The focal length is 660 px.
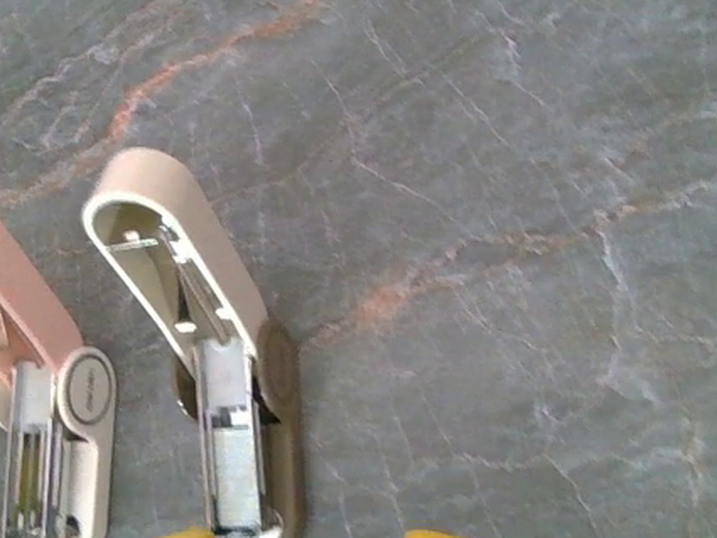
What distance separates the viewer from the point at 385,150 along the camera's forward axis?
0.198 metres

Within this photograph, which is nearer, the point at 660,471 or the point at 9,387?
the point at 660,471

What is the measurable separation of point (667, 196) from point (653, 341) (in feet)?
0.123

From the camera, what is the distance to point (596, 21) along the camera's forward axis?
0.628 feet

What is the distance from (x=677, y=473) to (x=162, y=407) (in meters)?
0.141

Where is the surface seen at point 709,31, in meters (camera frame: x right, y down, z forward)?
(0.091, -0.062, 0.183)

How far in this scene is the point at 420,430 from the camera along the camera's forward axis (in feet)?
0.576

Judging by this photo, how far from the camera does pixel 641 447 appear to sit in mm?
162

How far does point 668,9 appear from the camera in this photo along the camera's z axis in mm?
187

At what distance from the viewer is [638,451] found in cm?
16.2

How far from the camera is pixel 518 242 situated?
0.182 m

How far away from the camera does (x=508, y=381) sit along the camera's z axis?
17.3cm

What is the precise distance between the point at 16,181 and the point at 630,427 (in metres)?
0.214

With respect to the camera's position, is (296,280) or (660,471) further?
(296,280)

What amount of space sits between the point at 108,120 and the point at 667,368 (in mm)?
189

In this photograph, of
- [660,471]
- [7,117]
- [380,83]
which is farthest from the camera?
[7,117]

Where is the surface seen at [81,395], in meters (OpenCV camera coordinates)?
(-0.080, 0.037, 0.183)

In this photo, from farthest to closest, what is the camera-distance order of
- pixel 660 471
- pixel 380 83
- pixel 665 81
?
pixel 380 83
pixel 665 81
pixel 660 471

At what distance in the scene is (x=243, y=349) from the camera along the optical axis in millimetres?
168

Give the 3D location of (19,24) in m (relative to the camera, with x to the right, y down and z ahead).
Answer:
(-0.130, -0.094, 0.249)

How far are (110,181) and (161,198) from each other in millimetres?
12

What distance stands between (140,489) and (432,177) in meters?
0.127
